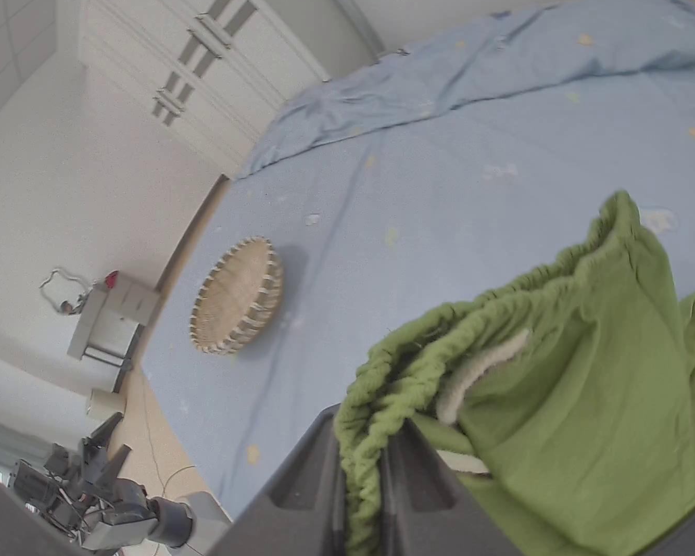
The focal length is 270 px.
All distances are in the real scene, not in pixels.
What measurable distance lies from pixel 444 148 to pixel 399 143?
12.6cm

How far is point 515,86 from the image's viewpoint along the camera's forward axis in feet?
1.305

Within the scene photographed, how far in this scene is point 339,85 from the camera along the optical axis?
2.817ft

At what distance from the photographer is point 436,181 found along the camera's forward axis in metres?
0.432

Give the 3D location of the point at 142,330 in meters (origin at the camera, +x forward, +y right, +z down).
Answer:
(2.726, -2.438, 0.640)

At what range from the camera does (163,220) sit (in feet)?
8.847

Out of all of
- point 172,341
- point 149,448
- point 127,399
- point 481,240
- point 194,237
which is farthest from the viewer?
point 194,237

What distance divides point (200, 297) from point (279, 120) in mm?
859

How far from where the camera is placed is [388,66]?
73.6cm

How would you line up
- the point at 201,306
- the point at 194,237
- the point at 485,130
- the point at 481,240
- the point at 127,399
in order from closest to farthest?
1. the point at 481,240
2. the point at 485,130
3. the point at 201,306
4. the point at 127,399
5. the point at 194,237

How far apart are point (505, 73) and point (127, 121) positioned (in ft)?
10.839

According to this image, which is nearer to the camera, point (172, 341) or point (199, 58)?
point (172, 341)

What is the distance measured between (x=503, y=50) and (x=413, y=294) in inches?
21.81

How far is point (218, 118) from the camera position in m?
1.562

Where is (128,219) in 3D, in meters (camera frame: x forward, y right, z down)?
(2.391, -2.361, -0.605)

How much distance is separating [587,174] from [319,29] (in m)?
1.366

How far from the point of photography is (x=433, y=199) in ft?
1.369

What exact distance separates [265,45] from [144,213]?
2.429m

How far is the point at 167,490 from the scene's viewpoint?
1359 millimetres

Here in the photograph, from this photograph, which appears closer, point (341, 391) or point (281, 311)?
point (341, 391)

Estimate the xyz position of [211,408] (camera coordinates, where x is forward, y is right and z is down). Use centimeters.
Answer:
(51.7, -29.6, 28.4)

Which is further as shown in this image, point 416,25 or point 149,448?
point 149,448

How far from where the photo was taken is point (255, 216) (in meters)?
0.827
